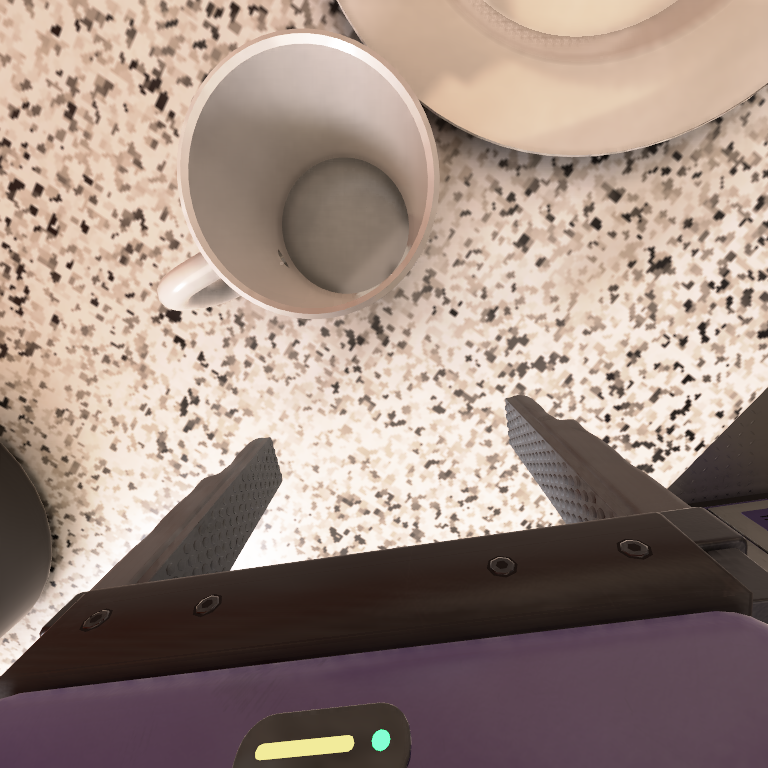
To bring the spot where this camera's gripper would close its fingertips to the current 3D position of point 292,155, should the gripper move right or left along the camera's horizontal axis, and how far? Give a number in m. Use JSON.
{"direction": "left", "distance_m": 0.044}

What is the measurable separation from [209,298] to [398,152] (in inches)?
3.98

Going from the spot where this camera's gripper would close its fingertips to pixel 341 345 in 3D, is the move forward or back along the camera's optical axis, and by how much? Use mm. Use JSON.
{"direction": "forward", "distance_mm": 41}

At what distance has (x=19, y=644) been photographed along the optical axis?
28.8 centimetres

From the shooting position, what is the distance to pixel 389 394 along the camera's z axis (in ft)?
0.758

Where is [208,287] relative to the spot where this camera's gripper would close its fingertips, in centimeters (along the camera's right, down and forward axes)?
(-8.2, -7.1, -1.0)

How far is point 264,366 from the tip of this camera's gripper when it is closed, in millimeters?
94

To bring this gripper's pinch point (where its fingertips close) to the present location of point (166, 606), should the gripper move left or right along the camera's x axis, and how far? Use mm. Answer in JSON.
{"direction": "left", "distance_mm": 41}

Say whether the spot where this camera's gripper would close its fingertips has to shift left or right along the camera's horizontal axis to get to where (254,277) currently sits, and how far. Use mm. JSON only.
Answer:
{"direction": "left", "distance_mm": 50}

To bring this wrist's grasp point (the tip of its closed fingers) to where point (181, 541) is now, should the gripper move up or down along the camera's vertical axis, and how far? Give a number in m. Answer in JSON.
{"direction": "down", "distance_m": 0.018}

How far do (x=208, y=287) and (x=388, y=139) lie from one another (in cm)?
9.9

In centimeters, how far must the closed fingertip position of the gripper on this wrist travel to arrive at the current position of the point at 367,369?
5.8

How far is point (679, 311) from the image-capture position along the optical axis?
0.702ft

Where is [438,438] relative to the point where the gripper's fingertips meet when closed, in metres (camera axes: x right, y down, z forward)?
(0.031, 0.006, 0.053)

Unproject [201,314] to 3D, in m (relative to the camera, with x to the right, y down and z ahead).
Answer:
(-0.106, -0.040, 0.223)

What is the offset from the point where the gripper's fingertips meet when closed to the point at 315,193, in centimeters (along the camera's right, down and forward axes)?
(-3.8, -12.6, 1.6)

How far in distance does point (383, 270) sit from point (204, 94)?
112 millimetres

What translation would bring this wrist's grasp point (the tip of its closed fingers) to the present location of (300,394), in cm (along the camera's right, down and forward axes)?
(-5.3, -2.1, 4.9)

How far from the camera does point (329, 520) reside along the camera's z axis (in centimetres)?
25.4

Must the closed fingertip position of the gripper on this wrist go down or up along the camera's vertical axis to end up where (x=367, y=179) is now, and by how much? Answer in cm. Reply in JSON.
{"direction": "up", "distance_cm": 13.2}
